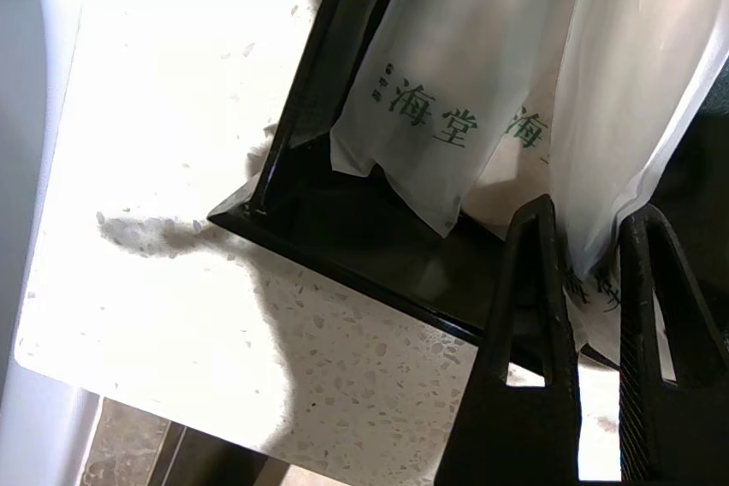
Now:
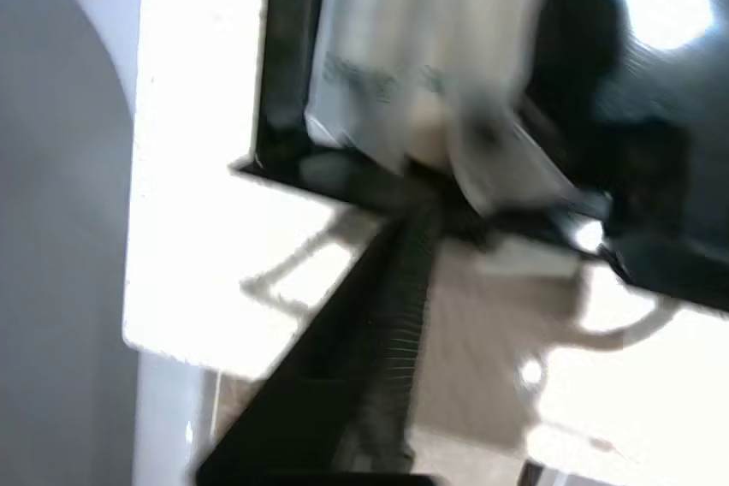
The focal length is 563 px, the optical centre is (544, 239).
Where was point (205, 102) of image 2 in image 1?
[183, 85]
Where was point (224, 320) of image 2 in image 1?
[164, 362]
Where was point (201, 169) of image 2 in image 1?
[161, 174]
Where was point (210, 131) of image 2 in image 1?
[185, 127]
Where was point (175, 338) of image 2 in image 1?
[88, 372]
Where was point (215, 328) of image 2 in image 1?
[148, 369]
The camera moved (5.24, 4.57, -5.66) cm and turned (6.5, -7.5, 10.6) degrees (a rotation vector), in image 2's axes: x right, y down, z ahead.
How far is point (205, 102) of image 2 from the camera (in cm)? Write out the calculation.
In image 1: (183, 85)
Lens distortion: small
Corrected for the turn = (183, 85) rotated by (-6.5, 7.5, -10.6) degrees = (270, 216)
Disparity in y = 216 − 102 = 114 px
Pixels from centre = 216 − 239 = -23 px
Depth = (focal length × move down − pixels from centre × move ahead) / disparity = (563 × 4.57 − (-23) × (-5.66)) / 114 = (2572.91 − 130.18) / 114 = 2442.73 / 114 = 21.4 cm
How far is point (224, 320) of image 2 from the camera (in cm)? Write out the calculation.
In image 1: (164, 362)
Lens distortion: small
Corrected for the turn = (164, 362) rotated by (-6.5, 7.5, -10.6) degrees = (284, 479)
Disparity in y = 479 − 320 = 159 px
Pixels from centre = 479 − 239 = 240 px
Depth = (focal length × move down − pixels from centre × move ahead) / disparity = (563 × 4.57 − 240 × (-5.66)) / 159 = (2572.91 − (-1358.4)) / 159 = 3931.31 / 159 = 24.7 cm
